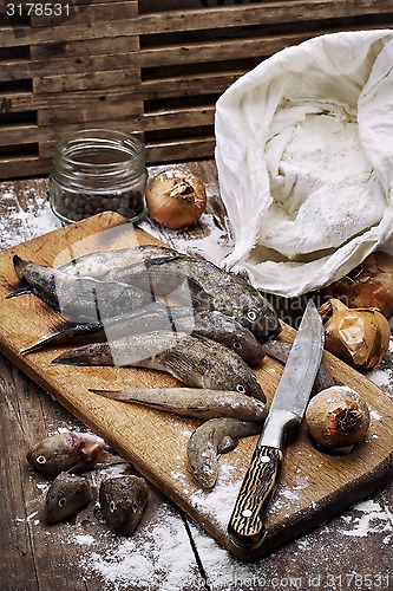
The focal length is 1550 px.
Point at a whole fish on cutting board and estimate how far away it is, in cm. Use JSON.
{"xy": [166, 323], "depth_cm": 137.0}
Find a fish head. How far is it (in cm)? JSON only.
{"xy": [65, 453], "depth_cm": 126.1}
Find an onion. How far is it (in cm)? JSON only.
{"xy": [355, 333], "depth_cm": 140.2}
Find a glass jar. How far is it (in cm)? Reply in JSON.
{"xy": [98, 175], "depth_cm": 158.7}
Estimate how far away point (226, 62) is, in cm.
181.0
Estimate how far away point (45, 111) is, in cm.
175.7
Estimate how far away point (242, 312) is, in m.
1.400
